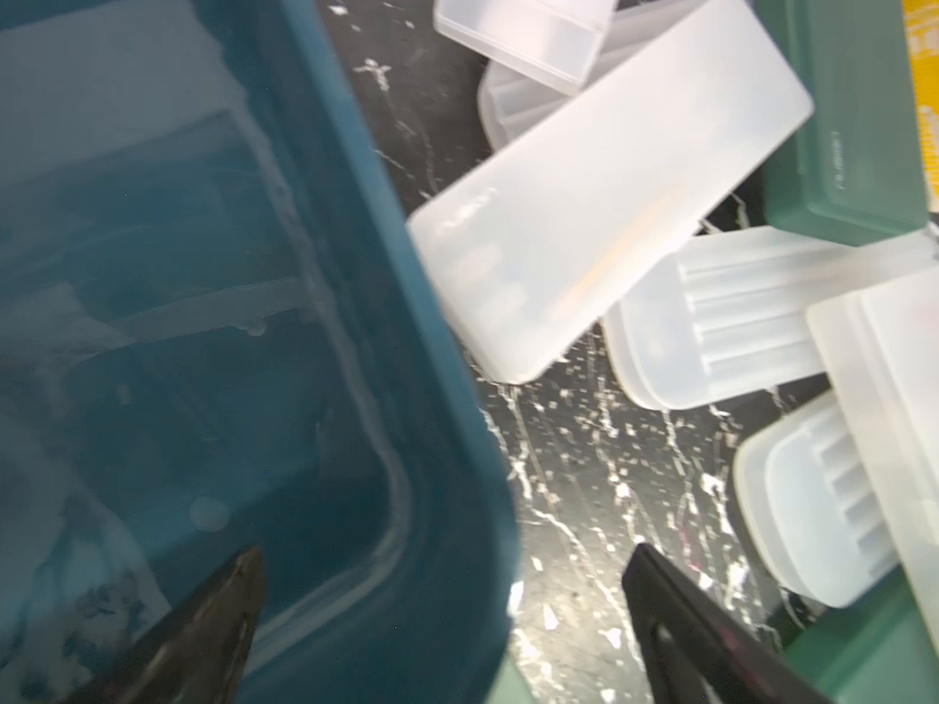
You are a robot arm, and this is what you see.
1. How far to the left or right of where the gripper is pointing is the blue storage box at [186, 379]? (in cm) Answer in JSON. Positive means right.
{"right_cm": -10.0}
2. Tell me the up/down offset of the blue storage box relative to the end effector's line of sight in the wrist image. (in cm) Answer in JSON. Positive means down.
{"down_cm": -0.9}
